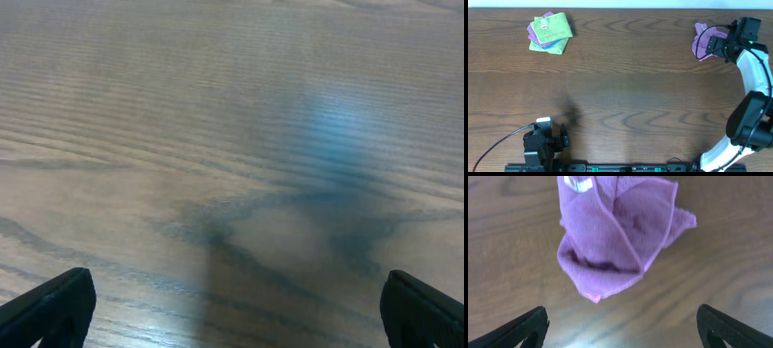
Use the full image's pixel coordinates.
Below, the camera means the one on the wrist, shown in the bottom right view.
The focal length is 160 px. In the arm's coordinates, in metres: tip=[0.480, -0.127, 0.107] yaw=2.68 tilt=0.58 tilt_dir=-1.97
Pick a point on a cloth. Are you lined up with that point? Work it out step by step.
Cloth: pixel (616, 238)
Spot straight below the gripper: (622, 300)
Offset right in the picture ≈ -0.007 m
Offset up in the picture ≈ 0.072 m
Picture right, in the arm's axes = (cos(yaw), sin(yaw)) = (cos(2.68), sin(2.68)) = (-0.895, 0.445)
Picture up, in the arm's axes = (-sin(yaw), cos(yaw)) = (-0.445, -0.895)
Move = offset right × picture right + offset up × picture up = -0.007 × (-0.895, 0.445) + 0.072 × (-0.445, -0.895) = (-0.026, -0.068) m
New position = tip + move = (0.480, -0.127) + (-0.026, -0.068) = (0.454, -0.195) m
Distance to move = √((-0.026)² + (-0.068)²) = 0.073 m
Lined up (within 0.02 m)? 0.073 ≥ 0.02, so no
